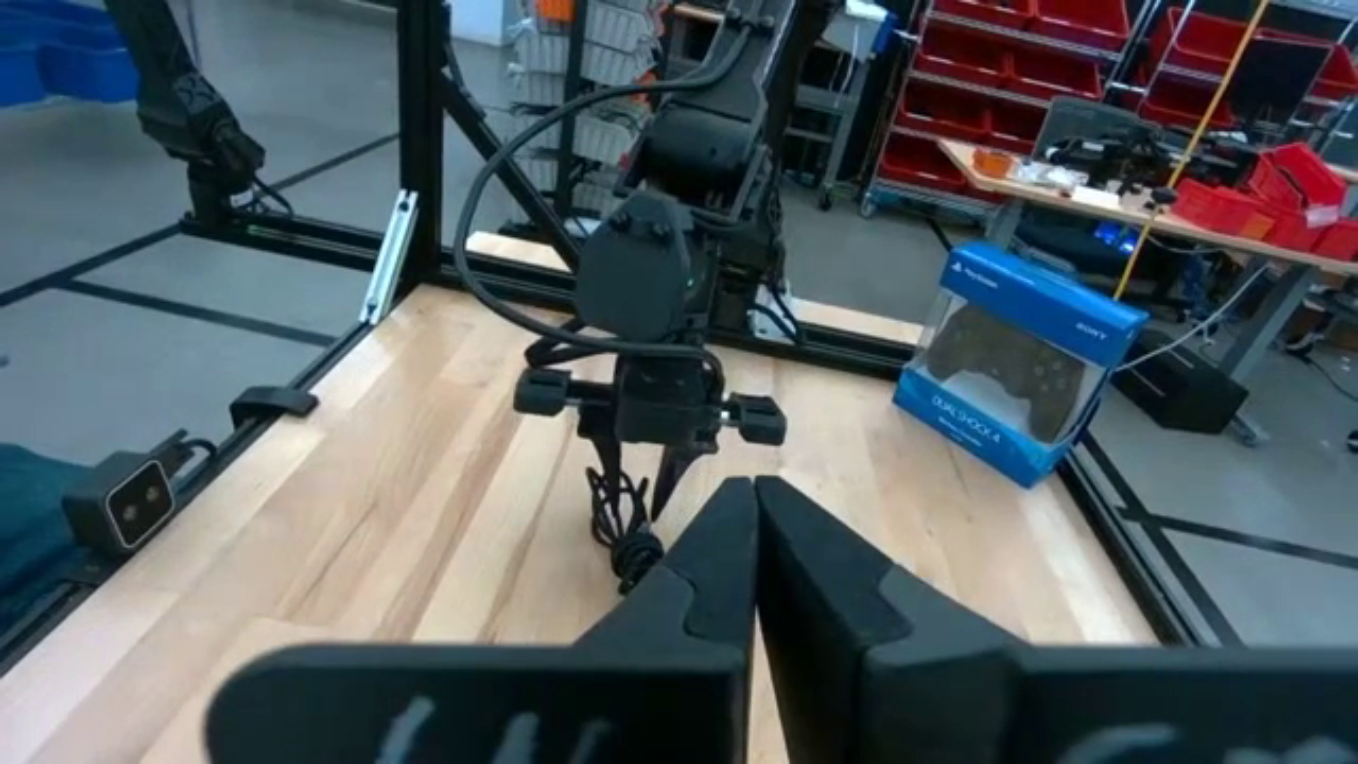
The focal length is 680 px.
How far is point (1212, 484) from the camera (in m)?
2.33
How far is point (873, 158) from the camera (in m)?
4.24
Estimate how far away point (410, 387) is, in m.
0.62
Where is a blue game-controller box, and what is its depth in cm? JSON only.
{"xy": [1025, 340], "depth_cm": 64.1}
